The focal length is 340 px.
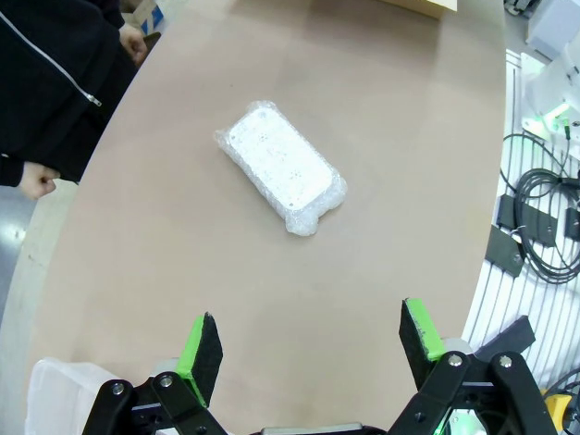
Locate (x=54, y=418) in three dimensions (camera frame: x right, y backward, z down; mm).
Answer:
(-333, -323, 283)

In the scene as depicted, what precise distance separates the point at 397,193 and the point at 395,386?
250 mm

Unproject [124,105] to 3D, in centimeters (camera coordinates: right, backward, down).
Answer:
(-26.8, -47.8, -18.2)

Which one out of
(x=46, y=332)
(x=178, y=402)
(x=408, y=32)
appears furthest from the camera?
(x=408, y=32)

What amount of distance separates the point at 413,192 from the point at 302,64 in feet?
0.824

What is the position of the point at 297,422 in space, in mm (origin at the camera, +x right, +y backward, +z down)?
(10, -369, 259)

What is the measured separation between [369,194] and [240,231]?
0.571 ft

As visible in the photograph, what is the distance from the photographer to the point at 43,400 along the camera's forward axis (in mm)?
303

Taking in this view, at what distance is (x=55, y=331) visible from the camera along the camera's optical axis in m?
0.406

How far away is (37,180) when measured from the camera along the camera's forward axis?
0.533 m

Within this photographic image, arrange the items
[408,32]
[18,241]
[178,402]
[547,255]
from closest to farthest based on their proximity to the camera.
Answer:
1. [178,402]
2. [408,32]
3. [547,255]
4. [18,241]

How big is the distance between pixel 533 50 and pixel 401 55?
1776 mm

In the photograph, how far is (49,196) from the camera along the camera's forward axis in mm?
1395

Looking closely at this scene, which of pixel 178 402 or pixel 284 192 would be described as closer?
pixel 178 402

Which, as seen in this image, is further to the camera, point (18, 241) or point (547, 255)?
point (18, 241)

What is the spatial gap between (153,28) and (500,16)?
1.916 m

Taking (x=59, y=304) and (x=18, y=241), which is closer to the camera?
(x=59, y=304)

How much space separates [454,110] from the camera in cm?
44.6

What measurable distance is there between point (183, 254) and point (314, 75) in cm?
31.7

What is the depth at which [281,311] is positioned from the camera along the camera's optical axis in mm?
402

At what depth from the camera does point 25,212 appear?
139.6cm

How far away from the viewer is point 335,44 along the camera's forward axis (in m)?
0.479

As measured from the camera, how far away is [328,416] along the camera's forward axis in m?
0.370
